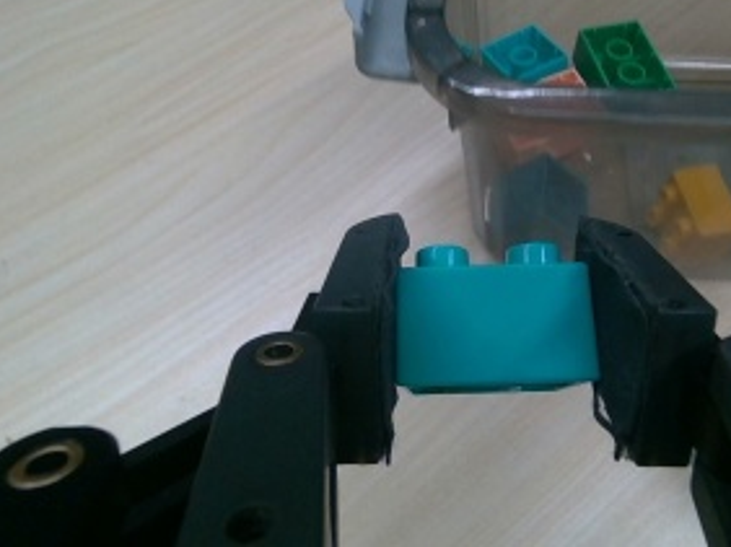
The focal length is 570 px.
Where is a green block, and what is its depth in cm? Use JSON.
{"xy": [618, 60], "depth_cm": 27.3}
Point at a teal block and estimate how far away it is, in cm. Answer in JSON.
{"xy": [496, 320], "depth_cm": 9.5}
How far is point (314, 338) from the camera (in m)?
0.075
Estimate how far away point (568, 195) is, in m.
0.188
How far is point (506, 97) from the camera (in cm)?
13.4
